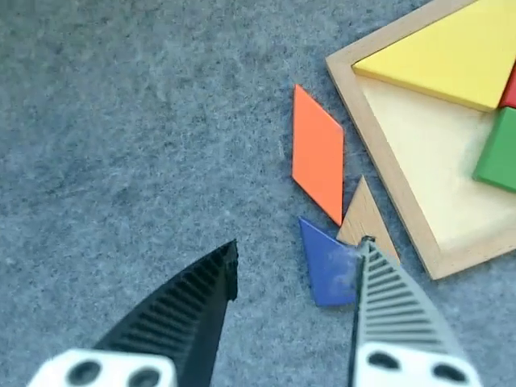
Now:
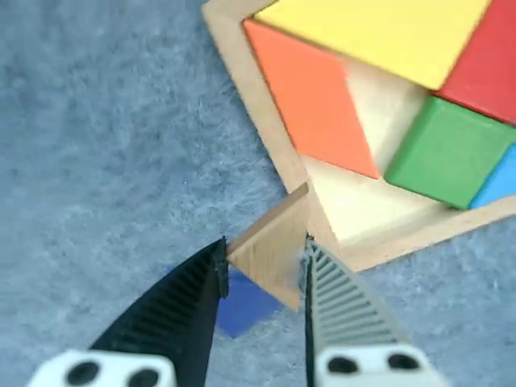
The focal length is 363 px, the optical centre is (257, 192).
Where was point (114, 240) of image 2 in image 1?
[247, 245]
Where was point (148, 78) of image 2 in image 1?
[289, 113]
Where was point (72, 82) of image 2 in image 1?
[236, 119]
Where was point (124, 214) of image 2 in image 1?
[258, 221]
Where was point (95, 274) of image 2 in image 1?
hidden
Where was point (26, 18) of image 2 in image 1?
[213, 78]
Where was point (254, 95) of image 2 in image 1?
[367, 117]
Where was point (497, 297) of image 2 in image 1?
out of view
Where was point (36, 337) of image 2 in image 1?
hidden
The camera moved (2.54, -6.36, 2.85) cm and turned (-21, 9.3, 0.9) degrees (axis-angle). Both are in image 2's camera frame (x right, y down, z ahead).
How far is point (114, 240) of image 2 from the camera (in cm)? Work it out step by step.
In image 1: (247, 245)
Lens distortion: small
Corrected for the turn = (247, 245) rotated by (21, -9.3, -0.9) degrees = (186, 110)
Parallax in y = 110 − 240 = -130 px
Pixels from centre = 110 − 192 = -82 px
Depth = (focal length × move down − pixels from centre × move ahead) / parallax = (363 × (-6.36) − (-82) × 2.85) / (-130) = (-2308.68 − (-233.7)) / (-130) = -2074.98 / (-130) = 16.0 cm
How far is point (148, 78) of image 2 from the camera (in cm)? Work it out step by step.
In image 1: (289, 113)
Lens distortion: small
Corrected for the turn = (289, 113) rotated by (21, -9.3, -0.9) degrees = (227, -46)
Parallax in y = -46 − 78 = -124 px
Pixels from centre = -46 − 192 = -238 px
Depth = (focal length × move down − pixels from centre × move ahead) / parallax = (363 × (-6.36) − (-238) × 2.85) / (-124) = (-2308.68 − (-678.3)) / (-124) = -1630.38 / (-124) = 13.1 cm
